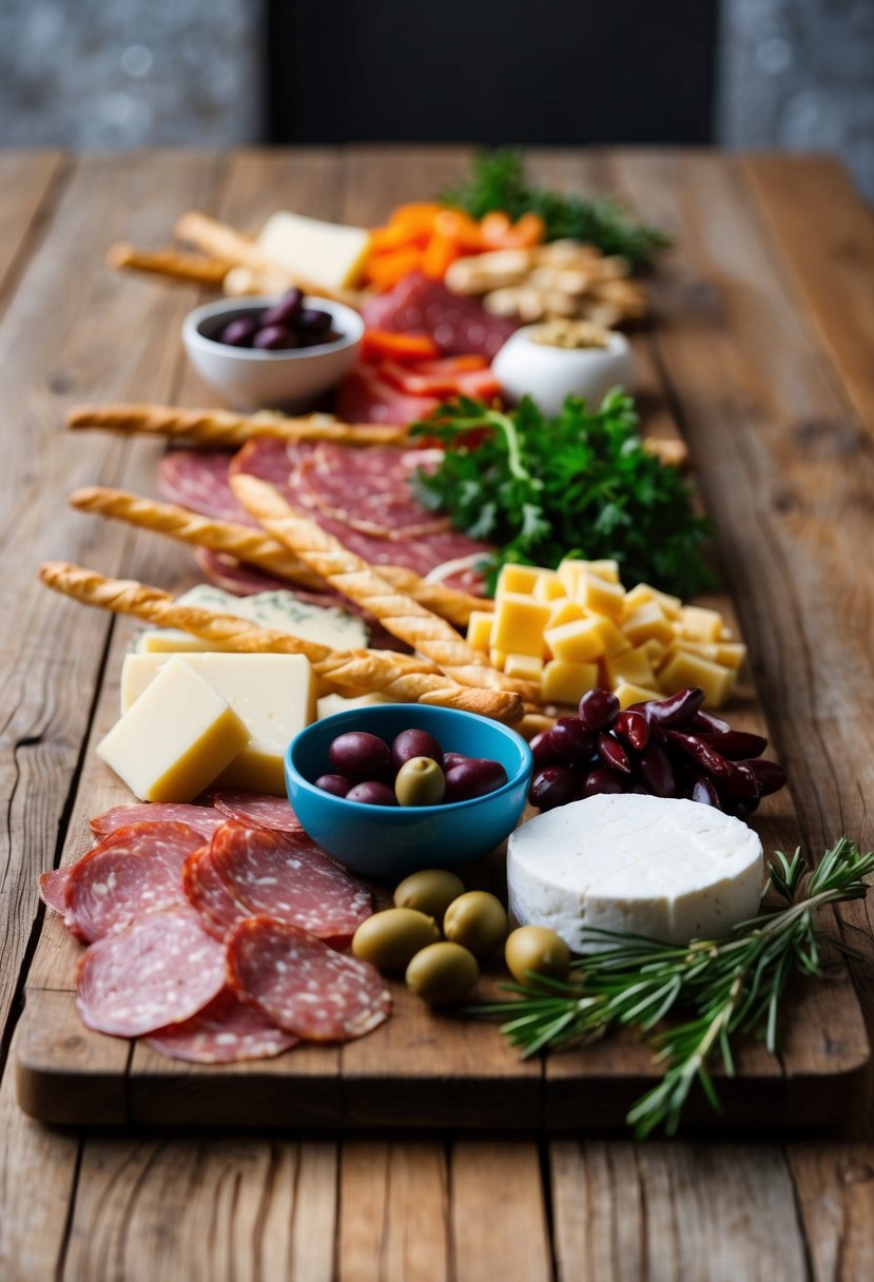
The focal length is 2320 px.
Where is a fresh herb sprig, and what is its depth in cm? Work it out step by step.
Position in the image: (691, 984)
Edges: (525, 1056), (868, 888)
Span in pixels = √((868 - 525)² + (1056 - 888)²) = 382 px
Real span ≈ 13.5 cm
Depth = focal length · real span / span in pixels = 2320 · 13.5 / 382 = 82.0 cm
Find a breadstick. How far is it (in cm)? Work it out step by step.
Position in the image: (263, 639)
Edges: (40, 574), (521, 716)
Span in pixels = √((521 - 40)² + (716 - 574)²) = 502 px
Real span ≈ 21.8 cm
Depth = focal length · real span / span in pixels = 2320 · 21.8 / 502 = 100.7 cm
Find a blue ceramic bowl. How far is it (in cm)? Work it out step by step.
Position in the image: (406, 824)
Edges: (291, 799), (527, 789)
Span in pixels = √((527 - 291)² + (799 - 789)²) = 236 px
Real span ≈ 9.0 cm
Depth = focal length · real span / span in pixels = 2320 · 9.0 / 236 = 88.5 cm
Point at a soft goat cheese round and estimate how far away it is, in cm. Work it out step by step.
Position in the image: (634, 871)
Edges: (507, 868), (761, 871)
Span in pixels = √((761 - 507)² + (871 - 868)²) = 254 px
Real span ≈ 9.3 cm
Depth = focal length · real span / span in pixels = 2320 · 9.3 / 254 = 84.9 cm
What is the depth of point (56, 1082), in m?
0.798
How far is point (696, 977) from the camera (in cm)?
82.4
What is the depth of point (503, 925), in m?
0.851
